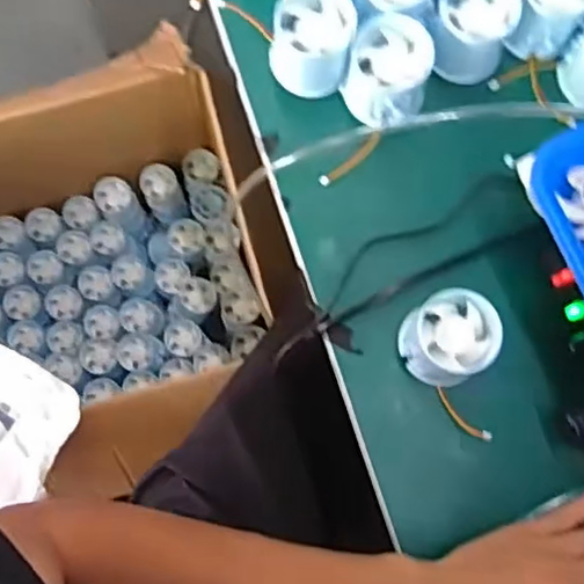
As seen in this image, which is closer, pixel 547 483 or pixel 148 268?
pixel 547 483

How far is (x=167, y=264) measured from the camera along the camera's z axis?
41.80 inches

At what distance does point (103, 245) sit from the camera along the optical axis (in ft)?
3.52

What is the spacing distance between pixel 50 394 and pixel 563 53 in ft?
1.84

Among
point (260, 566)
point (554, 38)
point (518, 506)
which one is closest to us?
point (260, 566)

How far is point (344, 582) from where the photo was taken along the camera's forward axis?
1.286 ft

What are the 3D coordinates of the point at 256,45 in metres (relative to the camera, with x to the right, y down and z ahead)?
(-0.025, -0.173, 0.515)

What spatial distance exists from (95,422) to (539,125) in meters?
0.58

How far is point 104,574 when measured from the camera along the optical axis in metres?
0.38

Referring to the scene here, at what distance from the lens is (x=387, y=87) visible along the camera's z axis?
47.3 cm

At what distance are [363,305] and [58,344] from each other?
0.69 m

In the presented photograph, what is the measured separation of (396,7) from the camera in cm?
48.7

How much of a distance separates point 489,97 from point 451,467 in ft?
0.87

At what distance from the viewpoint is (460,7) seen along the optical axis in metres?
0.49

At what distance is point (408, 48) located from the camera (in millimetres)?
482

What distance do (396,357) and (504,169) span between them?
15.5 centimetres

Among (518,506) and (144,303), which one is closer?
(518,506)

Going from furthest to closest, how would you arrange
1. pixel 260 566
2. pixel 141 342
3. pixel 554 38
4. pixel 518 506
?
pixel 141 342 > pixel 554 38 > pixel 518 506 > pixel 260 566

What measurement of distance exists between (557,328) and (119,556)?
309mm

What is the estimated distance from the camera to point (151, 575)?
1.275 ft

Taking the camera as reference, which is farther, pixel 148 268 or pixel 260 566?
pixel 148 268

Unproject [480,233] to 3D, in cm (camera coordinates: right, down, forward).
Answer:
(13.0, -4.0, 49.4)

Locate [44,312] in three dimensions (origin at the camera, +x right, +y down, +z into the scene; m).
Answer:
(-0.368, 0.032, 1.045)
